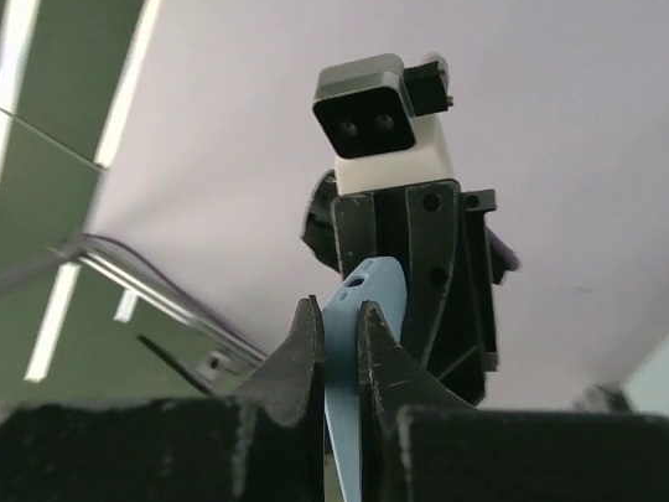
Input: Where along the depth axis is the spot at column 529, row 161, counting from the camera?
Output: Roughly 691 mm.
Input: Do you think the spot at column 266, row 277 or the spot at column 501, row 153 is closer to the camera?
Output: The spot at column 501, row 153.
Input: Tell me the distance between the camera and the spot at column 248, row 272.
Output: Roughly 865 mm.
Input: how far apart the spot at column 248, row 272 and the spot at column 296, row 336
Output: Roughly 769 mm.
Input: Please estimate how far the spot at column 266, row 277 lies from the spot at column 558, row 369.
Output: Roughly 516 mm.
